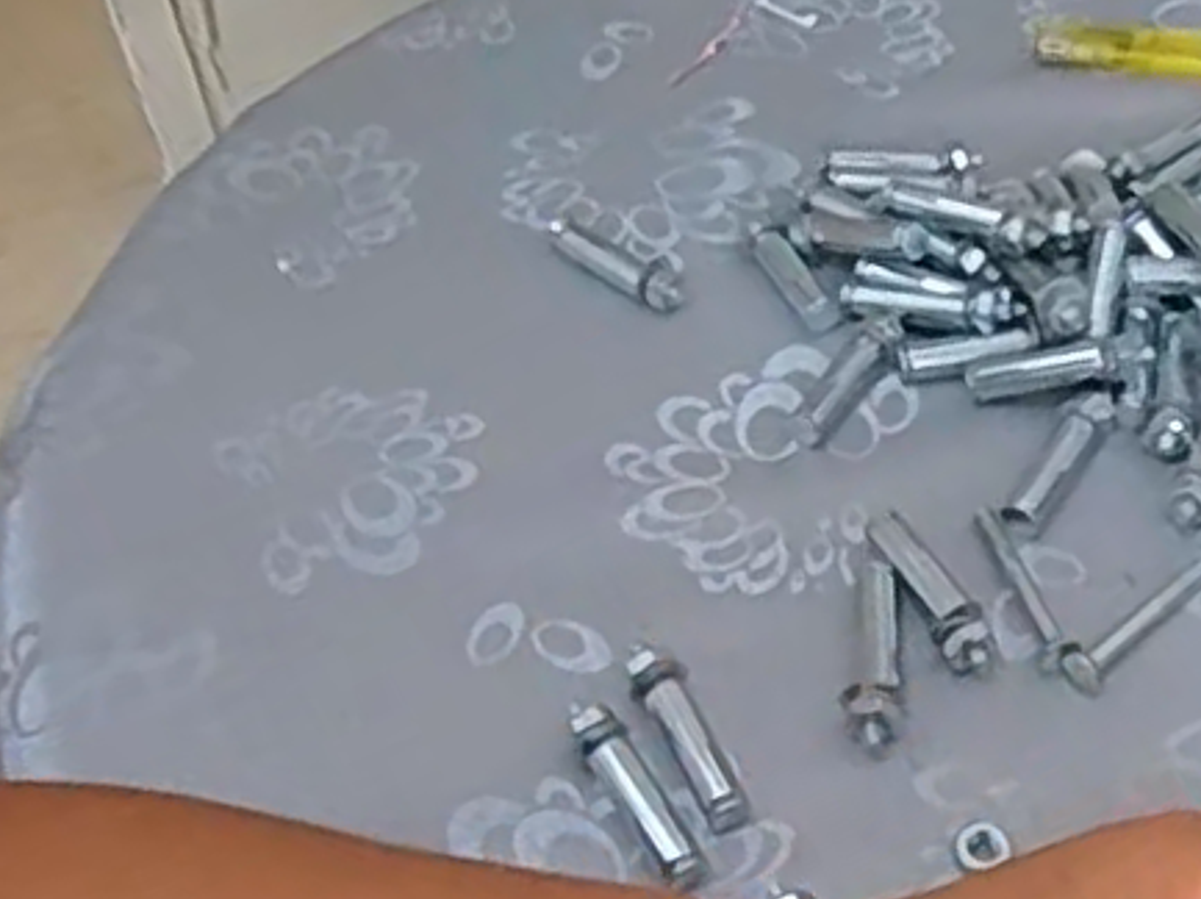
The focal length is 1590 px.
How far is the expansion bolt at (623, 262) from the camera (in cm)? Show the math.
Opposite edges: (547, 230), (683, 298)
Real size ~ 5.1 cm
Apparent size = sqrt((683 - 547)**2 + (298 - 230)**2) = 152 px
Distance from the camera = focal length * real size / apparent size = 1590 * 5.1 / 152 = 53.3 cm
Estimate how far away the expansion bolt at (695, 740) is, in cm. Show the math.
Opposite edges: (638, 649), (741, 827)
Real size ~ 5.3 cm
Apparent size = sqrt((741 - 638)**2 + (827 - 649)**2) = 206 px
Distance from the camera = focal length * real size / apparent size = 1590 * 5.3 / 206 = 40.9 cm
